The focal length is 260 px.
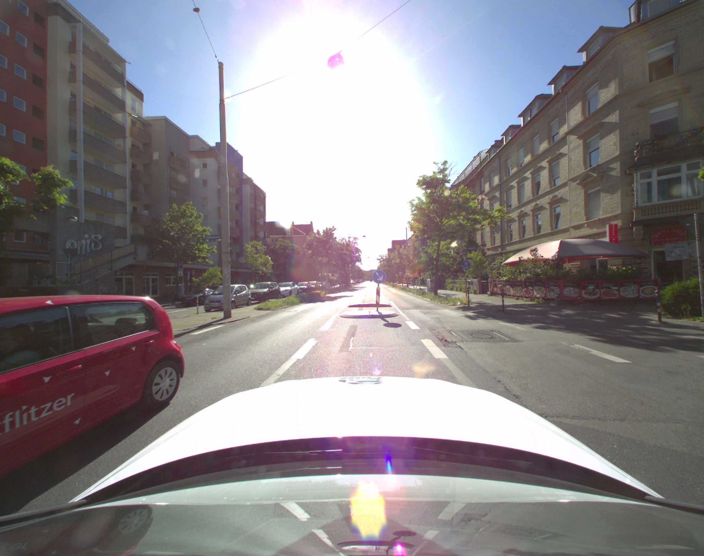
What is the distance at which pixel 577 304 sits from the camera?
43.1 feet

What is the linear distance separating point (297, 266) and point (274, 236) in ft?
54.3

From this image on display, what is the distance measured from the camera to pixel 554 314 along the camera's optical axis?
1044cm

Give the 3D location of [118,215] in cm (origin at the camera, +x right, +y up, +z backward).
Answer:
(-2675, 672, -2947)

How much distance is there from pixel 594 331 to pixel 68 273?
24.7 m

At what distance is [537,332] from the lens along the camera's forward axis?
7.08 m

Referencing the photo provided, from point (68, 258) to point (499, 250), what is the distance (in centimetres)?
3717

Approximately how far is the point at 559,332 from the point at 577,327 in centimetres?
115

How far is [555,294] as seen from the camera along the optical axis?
1364 cm

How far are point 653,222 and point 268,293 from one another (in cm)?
2478

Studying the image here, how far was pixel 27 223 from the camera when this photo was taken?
1489 cm

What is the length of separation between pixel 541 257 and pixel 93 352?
19195 mm

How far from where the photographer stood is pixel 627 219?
15865 millimetres

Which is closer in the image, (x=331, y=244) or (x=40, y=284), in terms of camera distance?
(x=40, y=284)

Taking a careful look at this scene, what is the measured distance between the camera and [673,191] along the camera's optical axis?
15.0 meters

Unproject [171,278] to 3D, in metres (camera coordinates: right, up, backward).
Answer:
(-22.05, -0.24, -31.31)

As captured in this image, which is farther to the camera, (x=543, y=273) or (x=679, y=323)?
(x=543, y=273)

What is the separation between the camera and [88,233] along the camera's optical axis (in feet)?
58.9

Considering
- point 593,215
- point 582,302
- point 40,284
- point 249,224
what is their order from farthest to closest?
point 249,224
point 593,215
point 40,284
point 582,302

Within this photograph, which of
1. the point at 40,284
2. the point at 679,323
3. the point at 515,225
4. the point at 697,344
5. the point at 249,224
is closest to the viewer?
the point at 697,344

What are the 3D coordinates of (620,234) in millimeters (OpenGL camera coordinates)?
(16066, 2547, -16035)

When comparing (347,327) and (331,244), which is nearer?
(347,327)

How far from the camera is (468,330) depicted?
24.7ft
